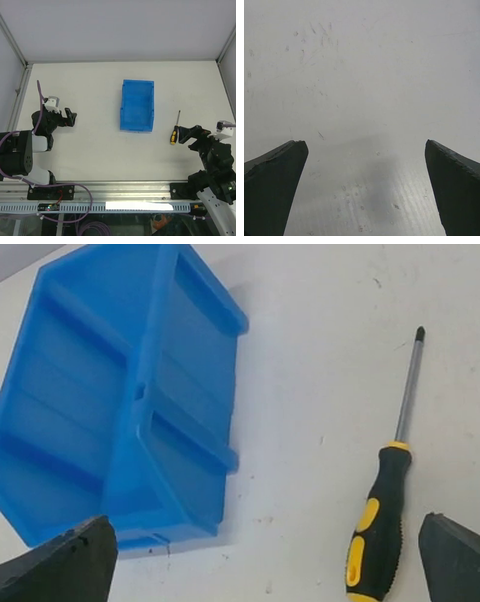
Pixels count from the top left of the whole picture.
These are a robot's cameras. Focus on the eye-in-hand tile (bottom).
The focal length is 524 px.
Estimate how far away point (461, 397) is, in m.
0.338
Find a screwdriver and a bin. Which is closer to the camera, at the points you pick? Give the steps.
Screwdriver: pixel (380, 524), depth ≈ 30.5 cm
Bin: pixel (112, 389), depth ≈ 49.6 cm
Compare the depths: 30.5 < 49.6
Answer: screwdriver
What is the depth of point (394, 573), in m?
0.303
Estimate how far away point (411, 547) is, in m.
0.312
